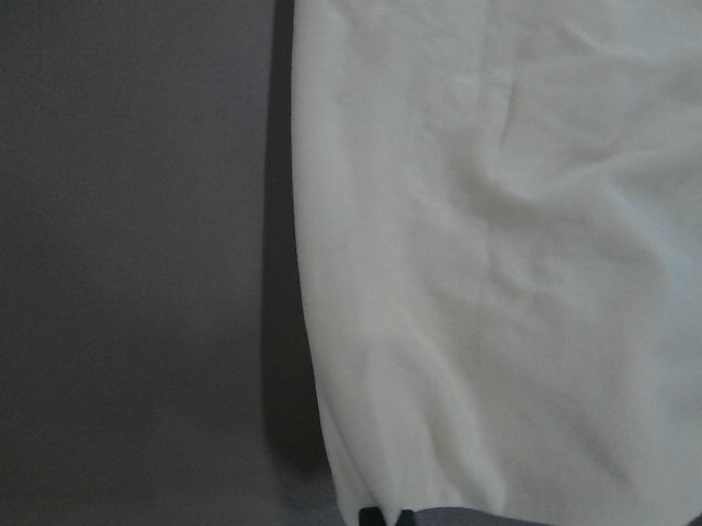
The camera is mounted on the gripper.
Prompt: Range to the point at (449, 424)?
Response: 6.8 inches

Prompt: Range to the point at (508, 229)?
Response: 7.3 inches

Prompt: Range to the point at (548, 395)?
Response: 7.3 inches

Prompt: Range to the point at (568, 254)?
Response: 7.5 inches

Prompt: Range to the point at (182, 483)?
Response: 6.3 inches

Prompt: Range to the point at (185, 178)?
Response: 6.2 inches

